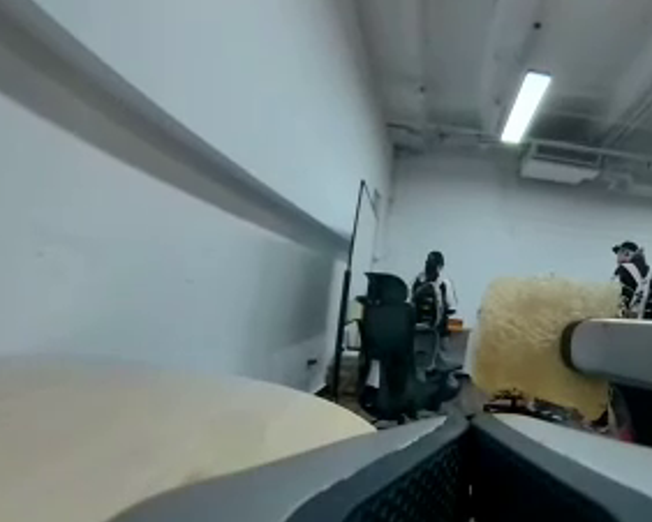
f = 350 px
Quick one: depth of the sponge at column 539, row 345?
13.6cm
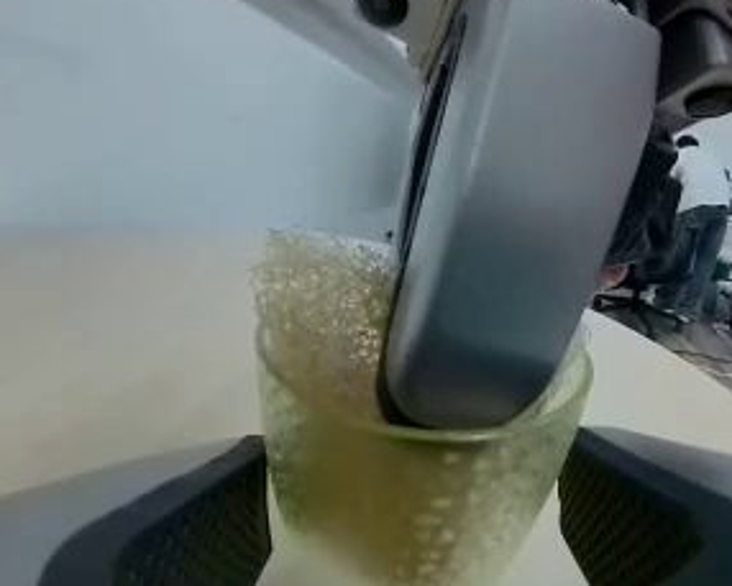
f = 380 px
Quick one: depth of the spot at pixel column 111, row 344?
26.6cm
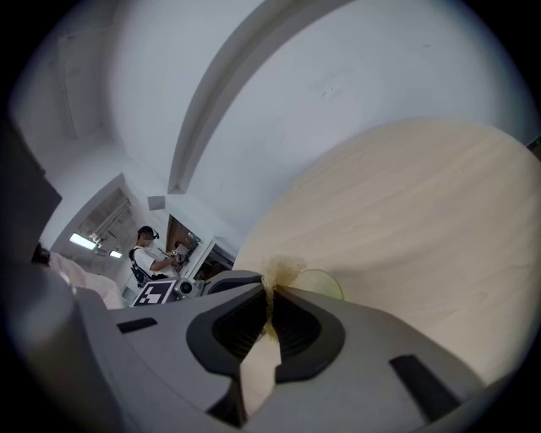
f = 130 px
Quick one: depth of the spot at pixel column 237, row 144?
73.6cm
